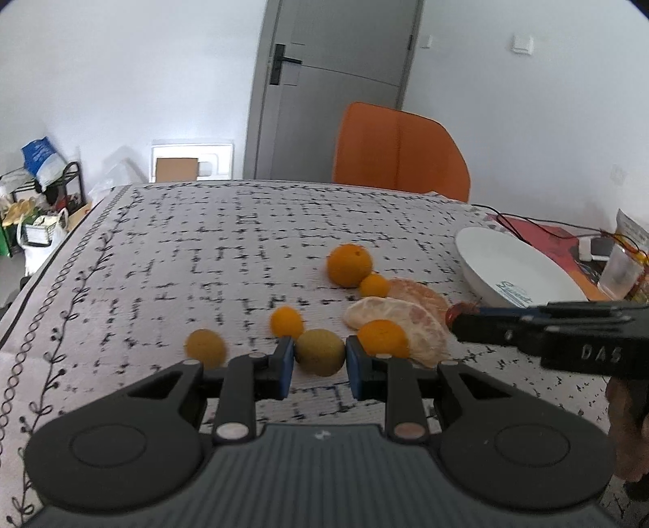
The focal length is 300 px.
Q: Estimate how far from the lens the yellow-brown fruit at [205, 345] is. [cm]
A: 17.3 cm
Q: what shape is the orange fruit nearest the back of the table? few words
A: Round, like a ball
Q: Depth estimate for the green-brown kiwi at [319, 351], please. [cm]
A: 14.2 cm
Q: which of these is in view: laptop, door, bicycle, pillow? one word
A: Door
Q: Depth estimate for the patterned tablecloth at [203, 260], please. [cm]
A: 26.9 cm
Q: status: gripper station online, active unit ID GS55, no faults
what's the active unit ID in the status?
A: The active unit ID is GS55.
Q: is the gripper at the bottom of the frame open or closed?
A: The gripper is open.
